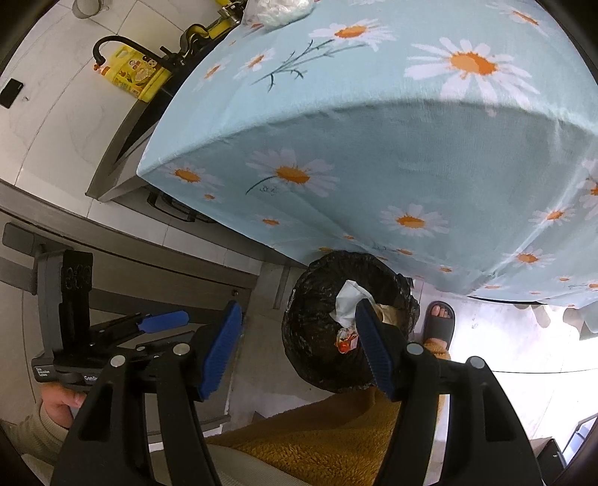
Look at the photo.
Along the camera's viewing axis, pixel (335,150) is eleven centimetres out.
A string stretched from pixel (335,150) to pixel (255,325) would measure one hundred eleven centimetres.
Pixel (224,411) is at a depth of one hundred six centimetres.
